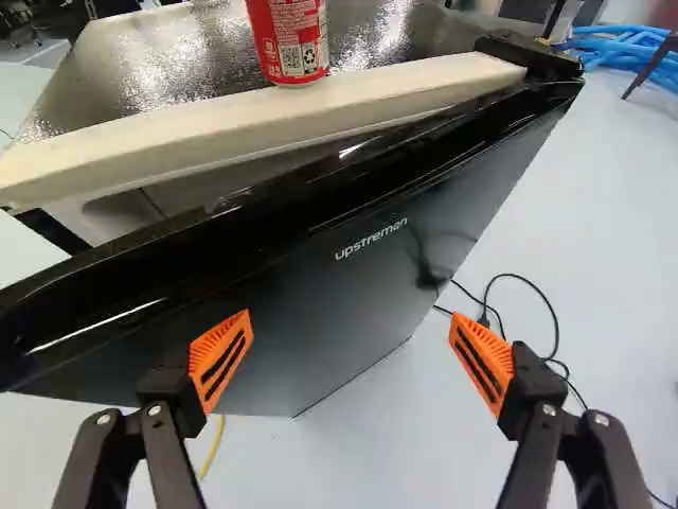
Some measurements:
Prompt: Depth of the black hinge at <529, 55> from the viewer?
(A) 0.092 metres (B) 0.059 metres (C) 0.144 metres (D) 0.226 metres
Response: D

Prompt: What distance separates the point at <75, 427> from the camera?
(A) 2.297 metres (B) 1.297 metres (C) 0.732 metres
Response: C

Prompt: For this image, determine the depth of the red can at <288, 39>.
(A) 0.126 metres (B) 0.181 metres
Response: B

Prompt: The red can at <288, 39> and the black hinge at <529, 55>: distance?
(A) 0.368 metres (B) 0.629 metres (C) 0.215 metres
Response: C

Prompt: Depth of the point at <389, 406> from the viewer?
(A) 0.377 metres (B) 0.788 metres
Response: B

Prompt: Distance of the point at <600, 329> relative to the point at <602, 246>?
(A) 0.431 metres (B) 0.229 metres
Response: A

